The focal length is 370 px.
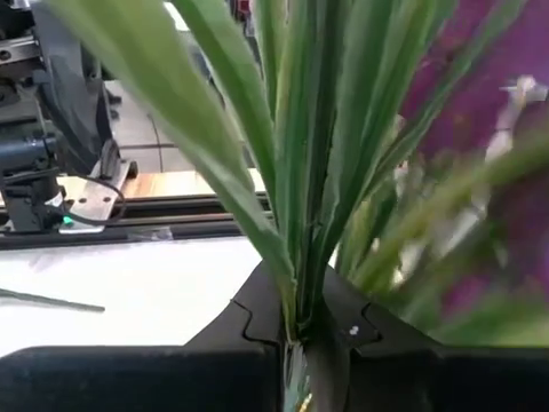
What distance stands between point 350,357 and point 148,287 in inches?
13.98

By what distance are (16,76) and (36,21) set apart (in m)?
0.032

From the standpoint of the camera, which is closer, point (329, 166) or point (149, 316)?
point (329, 166)

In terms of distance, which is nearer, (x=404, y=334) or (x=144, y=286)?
(x=404, y=334)

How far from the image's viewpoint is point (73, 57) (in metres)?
0.203

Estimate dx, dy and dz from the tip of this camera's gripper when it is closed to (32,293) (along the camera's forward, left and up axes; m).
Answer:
(0.252, 0.251, -0.070)

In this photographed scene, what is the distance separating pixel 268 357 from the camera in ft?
0.116

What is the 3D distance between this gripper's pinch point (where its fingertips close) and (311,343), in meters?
0.029

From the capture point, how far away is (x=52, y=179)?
0.389 meters

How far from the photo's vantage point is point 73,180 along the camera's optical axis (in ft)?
1.518

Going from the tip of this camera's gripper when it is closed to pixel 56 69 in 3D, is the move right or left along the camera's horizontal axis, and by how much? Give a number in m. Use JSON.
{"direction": "left", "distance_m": 0.128}

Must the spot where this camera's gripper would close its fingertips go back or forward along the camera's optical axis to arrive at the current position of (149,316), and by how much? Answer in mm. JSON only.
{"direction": "forward", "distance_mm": 237}

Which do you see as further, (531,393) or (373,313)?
(373,313)

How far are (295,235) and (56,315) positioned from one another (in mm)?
354

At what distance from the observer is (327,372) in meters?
0.071

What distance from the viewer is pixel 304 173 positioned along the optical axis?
0.245 feet

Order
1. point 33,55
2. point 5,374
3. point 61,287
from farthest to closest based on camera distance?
1. point 61,287
2. point 33,55
3. point 5,374

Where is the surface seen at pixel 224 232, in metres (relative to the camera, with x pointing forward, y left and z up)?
(0.452, 0.061, -0.033)

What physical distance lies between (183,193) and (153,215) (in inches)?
2.42

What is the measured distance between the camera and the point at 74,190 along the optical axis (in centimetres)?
44.9

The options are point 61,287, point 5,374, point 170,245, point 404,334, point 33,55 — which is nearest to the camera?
point 5,374

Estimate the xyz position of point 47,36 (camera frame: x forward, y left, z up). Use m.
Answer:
(0.192, 0.122, 0.091)

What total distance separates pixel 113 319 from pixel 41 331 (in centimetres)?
6.3

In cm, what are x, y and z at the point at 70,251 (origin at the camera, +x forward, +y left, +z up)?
(41.9, 23.9, -5.3)

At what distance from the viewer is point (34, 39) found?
0.192 metres

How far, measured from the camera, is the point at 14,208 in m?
0.390

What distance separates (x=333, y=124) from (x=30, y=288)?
40.8cm
